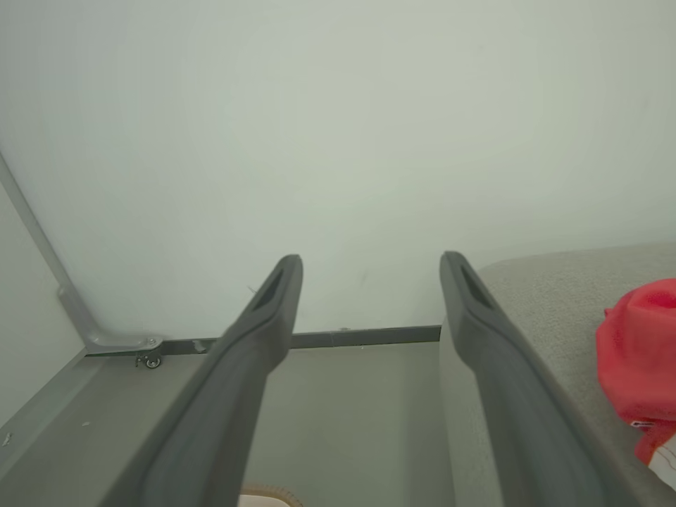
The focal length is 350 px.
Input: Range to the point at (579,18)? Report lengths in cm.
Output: approximately 51.1 cm
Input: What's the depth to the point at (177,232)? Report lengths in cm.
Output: approximately 82.7 cm
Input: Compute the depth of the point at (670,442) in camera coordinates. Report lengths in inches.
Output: approximately 6.7 in
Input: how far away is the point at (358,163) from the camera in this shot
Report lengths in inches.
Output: approximately 26.9 in
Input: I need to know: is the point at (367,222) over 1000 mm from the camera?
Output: nope
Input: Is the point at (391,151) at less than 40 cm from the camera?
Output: nope
